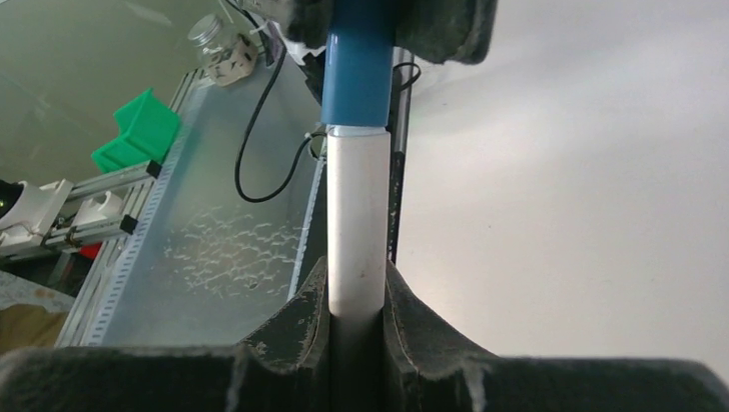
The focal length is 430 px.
Using depth, how far is point <202, 165> from point <178, 99>? 11 inches
What's the depth to point <420, 354>? 3 inches
What's the depth of point <178, 99> in this frame? 38 inches
Need the farther of point <202, 165> and point <1, 408> from the camera. point <202, 165>
Looking at this photo, what's the depth of point <230, 194>? 26 inches
Please determine how far apart point <420, 354> and point <267, 80> are. 32 inches
